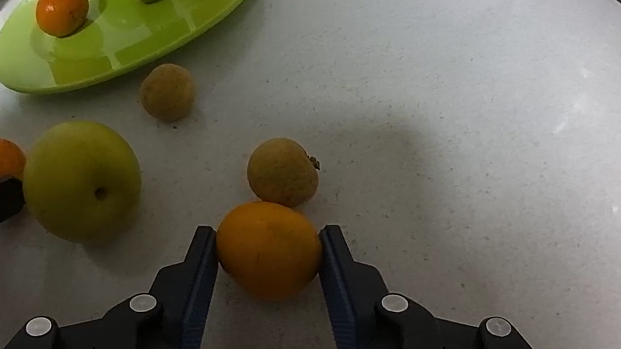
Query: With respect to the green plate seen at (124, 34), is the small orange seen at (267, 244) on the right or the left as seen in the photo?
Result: Right
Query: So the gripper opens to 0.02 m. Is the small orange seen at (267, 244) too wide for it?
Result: Yes
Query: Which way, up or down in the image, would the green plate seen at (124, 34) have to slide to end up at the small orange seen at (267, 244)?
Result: Down
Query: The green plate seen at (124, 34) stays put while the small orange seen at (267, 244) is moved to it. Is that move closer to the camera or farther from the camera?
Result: Farther
